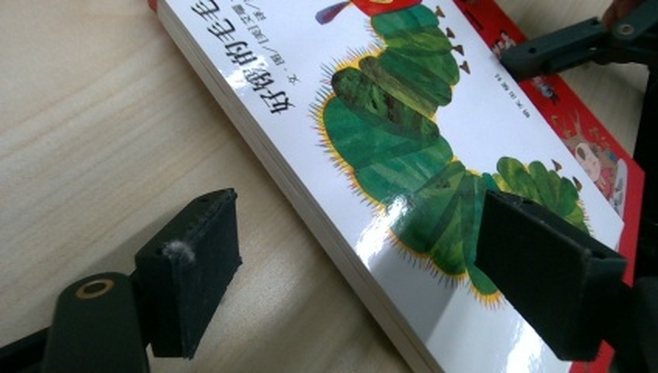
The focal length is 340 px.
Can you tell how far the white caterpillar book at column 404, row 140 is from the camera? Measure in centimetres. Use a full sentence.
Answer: Seen from the camera, the white caterpillar book at column 404, row 140 lies at a depth of 12.1cm.
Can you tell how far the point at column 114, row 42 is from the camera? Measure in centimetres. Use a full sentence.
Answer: Seen from the camera, the point at column 114, row 42 lies at a depth of 10.9cm.
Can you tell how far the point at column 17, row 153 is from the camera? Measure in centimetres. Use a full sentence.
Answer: Seen from the camera, the point at column 17, row 153 lies at a depth of 8.9cm.
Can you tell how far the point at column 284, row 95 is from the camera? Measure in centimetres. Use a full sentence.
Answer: Seen from the camera, the point at column 284, row 95 lies at a depth of 10.0cm.
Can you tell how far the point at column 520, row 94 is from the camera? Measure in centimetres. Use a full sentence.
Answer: Seen from the camera, the point at column 520, row 94 lies at a depth of 18.1cm.
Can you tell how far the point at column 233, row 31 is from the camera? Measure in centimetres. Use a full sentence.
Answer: Seen from the camera, the point at column 233, row 31 lies at a depth of 10.0cm.
